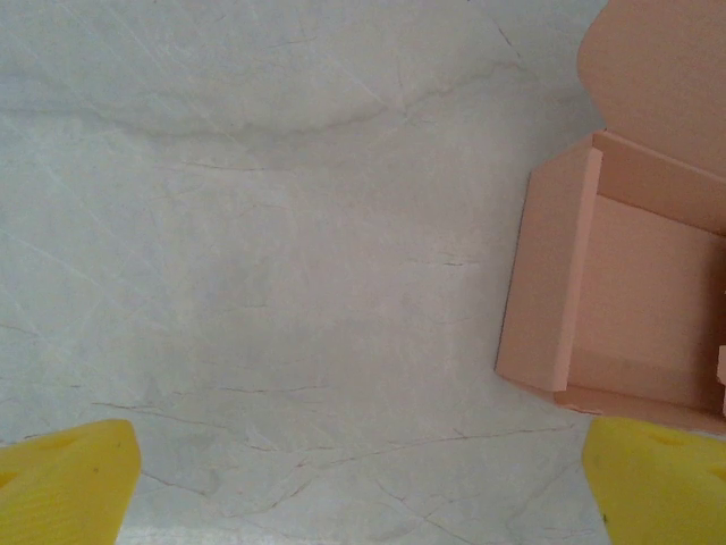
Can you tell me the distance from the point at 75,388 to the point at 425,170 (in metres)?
0.168

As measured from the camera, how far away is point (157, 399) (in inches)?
6.74

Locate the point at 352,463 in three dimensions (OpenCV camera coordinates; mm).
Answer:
(-2, 82, 191)

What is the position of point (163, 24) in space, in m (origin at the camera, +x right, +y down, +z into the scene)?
(-0.076, -0.099, 0.175)

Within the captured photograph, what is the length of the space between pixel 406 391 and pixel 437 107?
0.429ft

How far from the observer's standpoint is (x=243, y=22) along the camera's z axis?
7.22 inches

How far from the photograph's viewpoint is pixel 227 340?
179mm

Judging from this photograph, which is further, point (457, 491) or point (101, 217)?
point (457, 491)

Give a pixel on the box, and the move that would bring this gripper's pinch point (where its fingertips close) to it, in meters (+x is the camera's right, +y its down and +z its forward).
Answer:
(618, 307), offset (0.134, -0.018, 0.135)

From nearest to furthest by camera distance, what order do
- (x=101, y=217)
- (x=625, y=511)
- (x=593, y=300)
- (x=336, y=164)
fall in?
(x=625, y=511) → (x=101, y=217) → (x=336, y=164) → (x=593, y=300)

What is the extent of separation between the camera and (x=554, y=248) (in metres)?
0.187

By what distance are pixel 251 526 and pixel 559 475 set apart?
14.9cm

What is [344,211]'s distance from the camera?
193 mm

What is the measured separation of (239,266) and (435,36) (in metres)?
0.139

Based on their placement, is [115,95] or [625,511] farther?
[115,95]

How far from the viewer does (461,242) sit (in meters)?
0.208

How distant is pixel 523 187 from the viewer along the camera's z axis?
0.714ft

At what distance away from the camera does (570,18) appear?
0.748 feet
